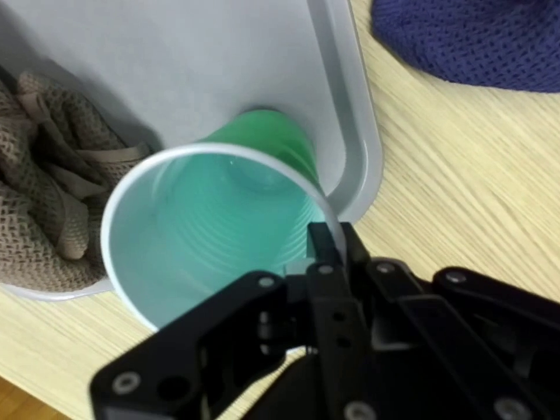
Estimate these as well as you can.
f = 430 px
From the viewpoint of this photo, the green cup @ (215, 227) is 8.8 inches away.
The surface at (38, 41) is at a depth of 9.7 inches.
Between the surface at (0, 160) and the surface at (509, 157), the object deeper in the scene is the surface at (509, 157).
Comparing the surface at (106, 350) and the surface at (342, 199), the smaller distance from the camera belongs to the surface at (342, 199).
